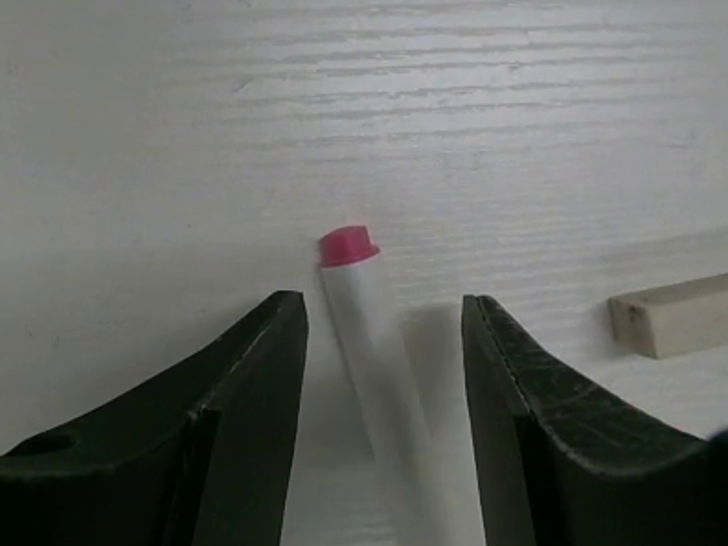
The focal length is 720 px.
[INFO] the spot at pixel column 695, row 87 compared to the spot at pixel column 144, row 436, nearer: the spot at pixel column 144, row 436
[INFO] dist the spot at pixel column 572, row 24 to the spot at pixel column 695, row 87: 3 cm
[INFO] the spot at pixel column 572, row 24 camera depth: 16 cm
[INFO] sensor-to-spot at pixel column 399, row 57 distance: 16 cm
[INFO] estimated depth of the spot at pixel column 532, row 263: 16 cm
[INFO] 3D dist the spot at pixel column 655, row 322 to the spot at pixel column 511, row 267: 3 cm
[INFO] the spot at pixel column 655, row 322 z-depth: 15 cm
